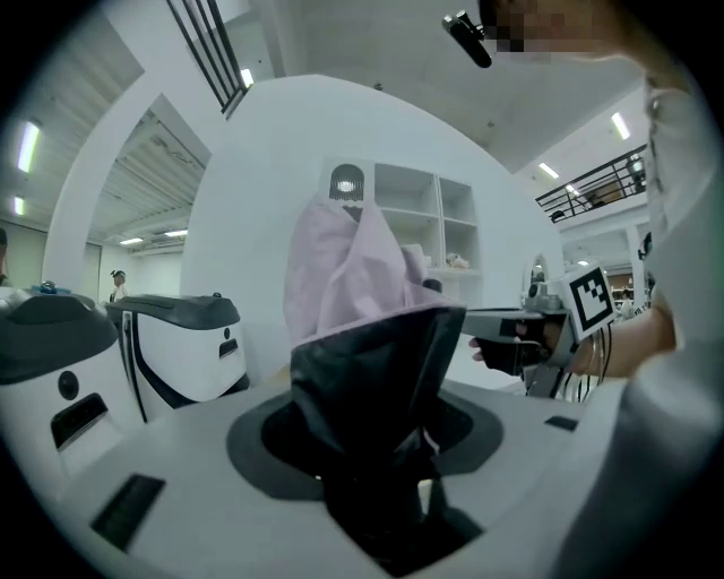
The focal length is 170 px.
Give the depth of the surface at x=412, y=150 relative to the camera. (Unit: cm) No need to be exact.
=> Around 116 cm
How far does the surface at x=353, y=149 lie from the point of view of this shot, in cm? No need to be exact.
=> Around 109 cm
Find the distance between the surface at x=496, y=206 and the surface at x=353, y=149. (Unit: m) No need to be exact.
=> Around 1.34 m
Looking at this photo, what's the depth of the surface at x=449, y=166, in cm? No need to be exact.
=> Around 120 cm
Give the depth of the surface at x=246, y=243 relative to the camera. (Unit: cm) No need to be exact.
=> Around 99 cm
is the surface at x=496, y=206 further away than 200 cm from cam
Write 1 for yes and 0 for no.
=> 0
